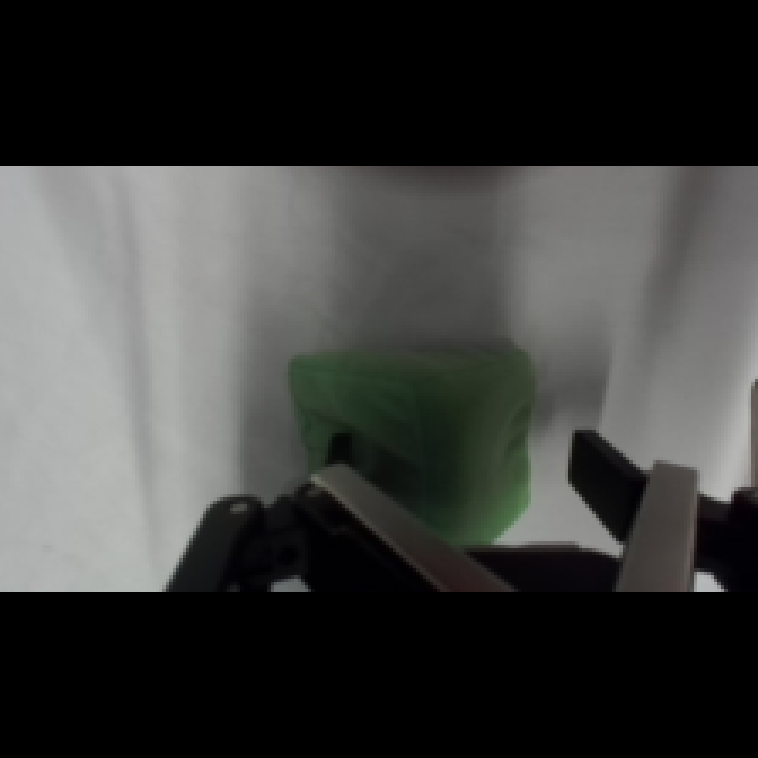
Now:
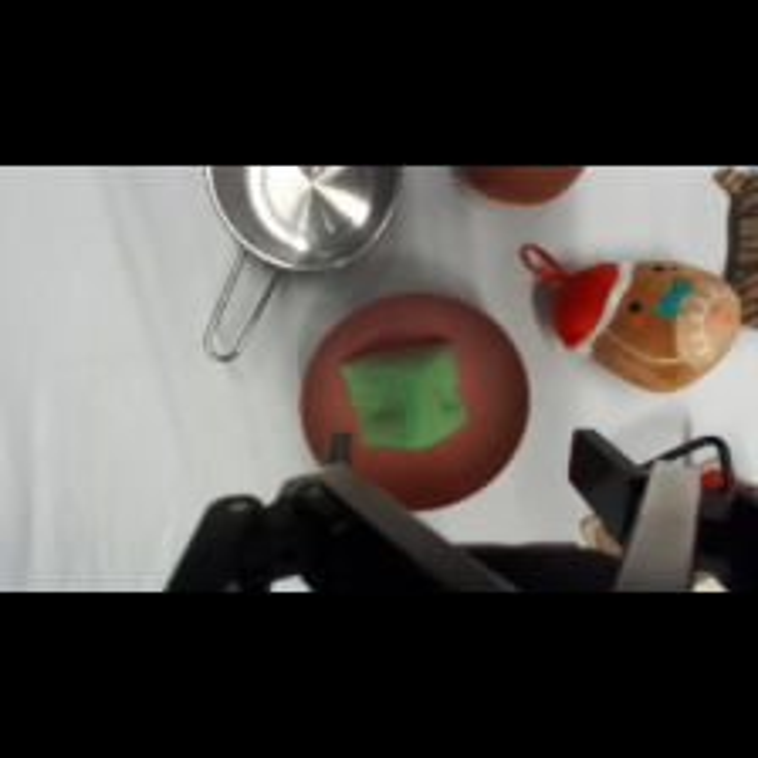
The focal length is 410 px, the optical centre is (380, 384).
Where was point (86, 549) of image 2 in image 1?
out of view
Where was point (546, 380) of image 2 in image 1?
out of view
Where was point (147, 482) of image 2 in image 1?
out of view
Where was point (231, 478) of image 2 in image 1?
out of view
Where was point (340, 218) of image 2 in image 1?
out of view
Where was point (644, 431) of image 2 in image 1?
out of view
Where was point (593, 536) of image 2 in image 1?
out of view
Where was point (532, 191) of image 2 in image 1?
out of view
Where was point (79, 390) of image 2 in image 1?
out of view
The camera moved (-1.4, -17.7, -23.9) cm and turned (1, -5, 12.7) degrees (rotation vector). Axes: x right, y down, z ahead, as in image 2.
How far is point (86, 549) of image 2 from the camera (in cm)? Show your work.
Match in image 1: out of view, so can't triangulate
Depth by eye ≈ 39.1 cm
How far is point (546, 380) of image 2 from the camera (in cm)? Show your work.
Match in image 1: out of view, so can't triangulate
Depth by eye ≈ 37.2 cm
